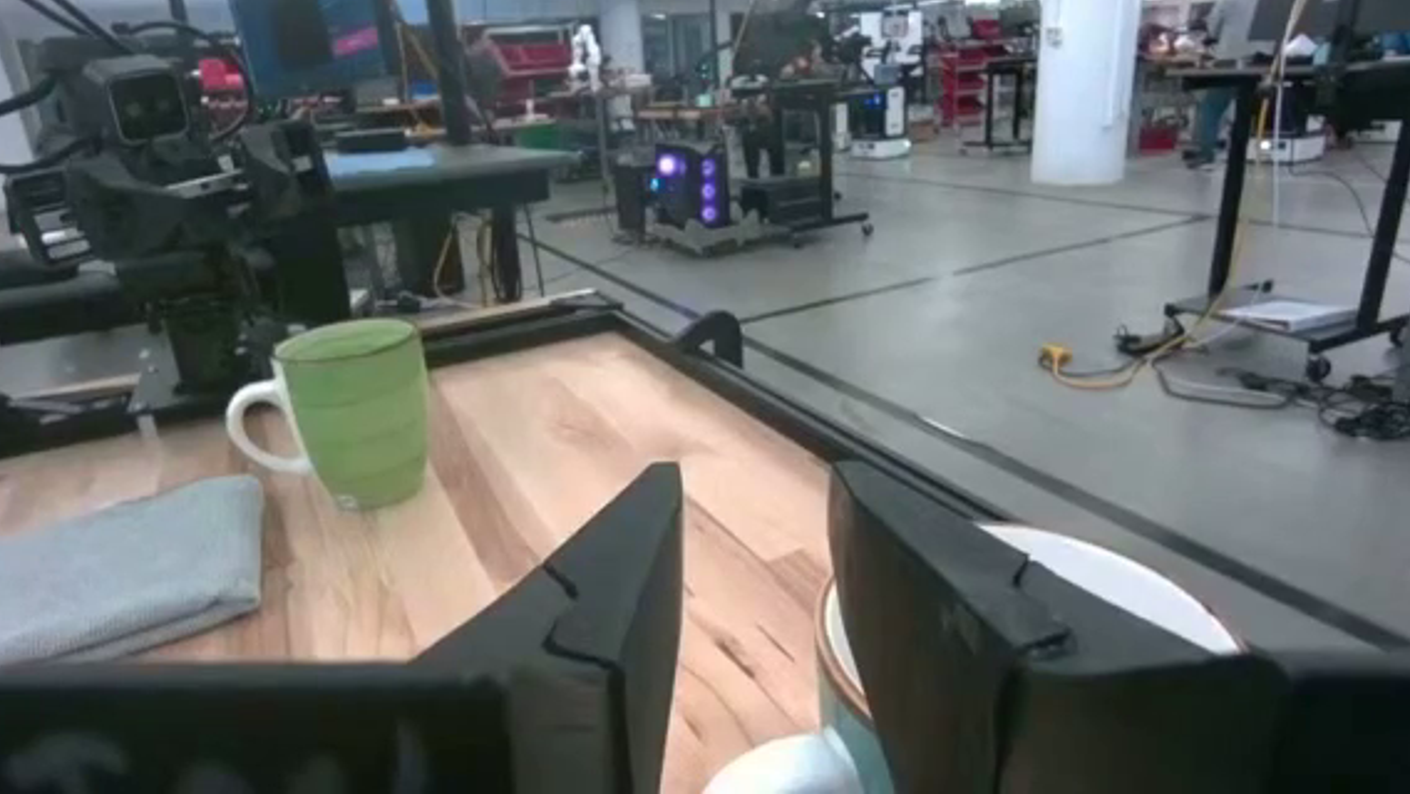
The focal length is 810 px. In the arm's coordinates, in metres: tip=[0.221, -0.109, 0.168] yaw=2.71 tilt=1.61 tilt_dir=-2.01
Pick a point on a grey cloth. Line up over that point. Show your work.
Grey cloth: at (93, 586)
Going straight down, the gripper lands: below the image
Error right in the image ≈ -0.314 m
Error up in the image ≈ 0.255 m
Image right, in the arm's axes = (cos(yaw), sin(yaw)) = (cos(2.71), sin(2.71)) = (-0.908, 0.418)
Image up, in the arm's axes = (-sin(yaw), cos(yaw)) = (-0.418, -0.908)
Move = error right × image right + error up × image up = -0.314 × (-0.908, 0.418) + 0.255 × (-0.418, -0.908) = (0.179, -0.363) m
New position = tip + move = (0.221, -0.109) + (0.179, -0.363) = (0.400, -0.472) m
Distance to move = √(0.179² + (-0.363)²) = 0.405 m
Lined up before the move (within 0.02 m)? 0.405 ≥ 0.02, so no
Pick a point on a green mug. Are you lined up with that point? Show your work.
Green mug: at (346, 388)
Going straight down, the gripper lands: below the image
Error right in the image ≈ -0.205 m
Error up in the image ≈ 0.339 m
Image right, in the arm's axes = (cos(yaw), sin(yaw)) = (cos(2.71), sin(2.71)) = (-0.908, 0.418)
Image up, in the arm's axes = (-sin(yaw), cos(yaw)) = (-0.418, -0.908)
Move = error right × image right + error up × image up = -0.205 × (-0.908, 0.418) + 0.339 × (-0.418, -0.908) = (0.044, -0.394) m
New position = tip + move = (0.221, -0.109) + (0.044, -0.394) = (0.265, -0.503) m
Distance to move = √(0.044² + (-0.394)²) = 0.396 m
Lined up (within 0.02 m)? 0.396 ≥ 0.02, so no
